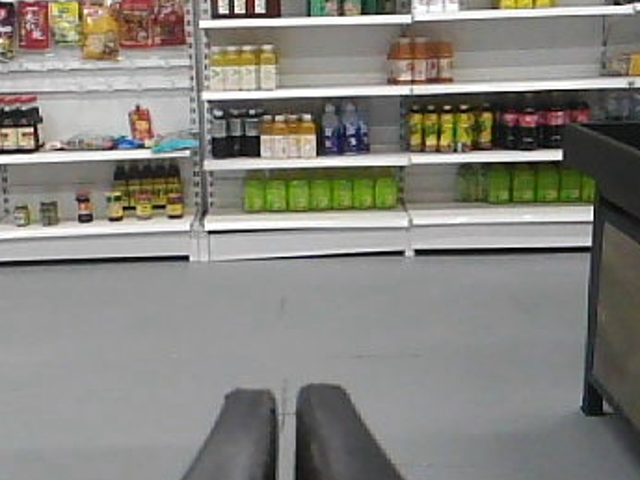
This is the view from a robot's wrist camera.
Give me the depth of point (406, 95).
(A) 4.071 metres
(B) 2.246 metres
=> A
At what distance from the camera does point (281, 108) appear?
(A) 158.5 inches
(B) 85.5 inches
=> A
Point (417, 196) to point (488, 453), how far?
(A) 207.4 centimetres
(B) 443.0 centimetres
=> A
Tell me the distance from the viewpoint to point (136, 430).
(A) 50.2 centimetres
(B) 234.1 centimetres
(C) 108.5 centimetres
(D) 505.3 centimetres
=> B
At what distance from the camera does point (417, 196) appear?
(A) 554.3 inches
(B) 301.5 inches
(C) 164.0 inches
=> C
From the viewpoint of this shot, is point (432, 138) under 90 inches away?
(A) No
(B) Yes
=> A
